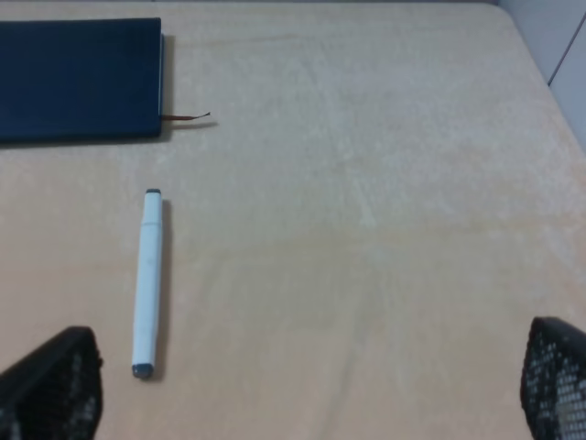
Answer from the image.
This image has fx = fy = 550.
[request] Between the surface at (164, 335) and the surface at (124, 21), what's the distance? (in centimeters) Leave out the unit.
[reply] 34.7
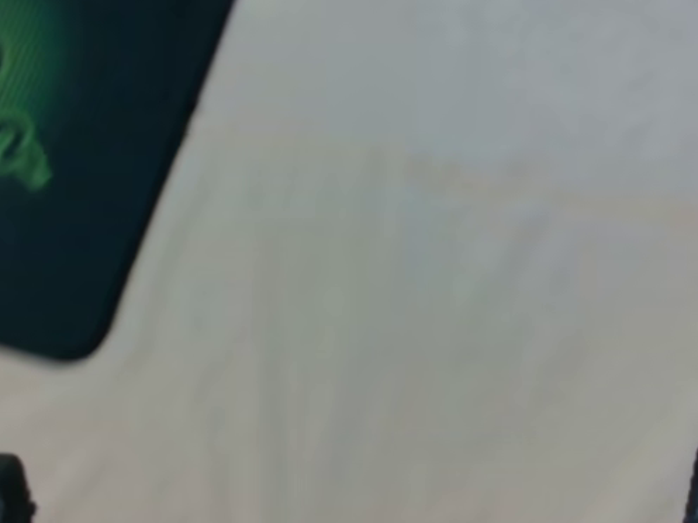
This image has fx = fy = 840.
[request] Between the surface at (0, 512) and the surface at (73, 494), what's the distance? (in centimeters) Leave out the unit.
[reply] 28.1
